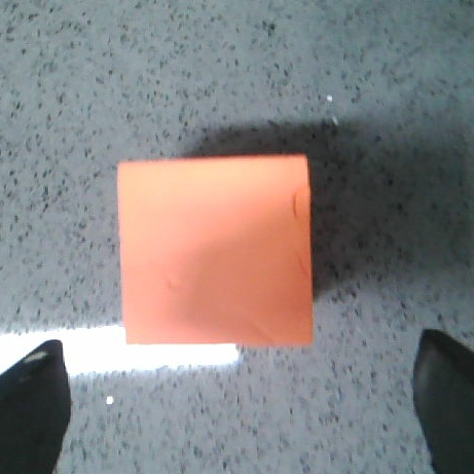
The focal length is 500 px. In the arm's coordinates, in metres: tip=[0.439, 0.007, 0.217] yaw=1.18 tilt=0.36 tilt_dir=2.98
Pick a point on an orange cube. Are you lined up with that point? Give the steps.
Orange cube: pixel (217, 261)
Where the gripper would land: (264, 332)
Error right in the picture ≈ -0.015 m
Error up in the picture ≈ 0.023 m
Picture right, in the arm's axes = (cos(yaw), sin(yaw)) = (cos(1.18), sin(1.18)) = (0.381, 0.925)
Picture up, in the arm's axes = (-sin(yaw), cos(yaw)) = (-0.925, 0.381)
Move = error right * picture right + error up * picture up = -0.015 * (0.381, 0.925) + 0.023 * (-0.925, 0.381) = (-0.027, -0.005) m
Goal = tip + move = (0.439, 0.007) + (-0.027, -0.005) = (0.412, 0.002) m
Length of the move = sqrt((-0.027)^2 + (-0.005)^2) = 0.027 m
Lined up (within 0.02 m)? 0.027 >= 0.02, so no
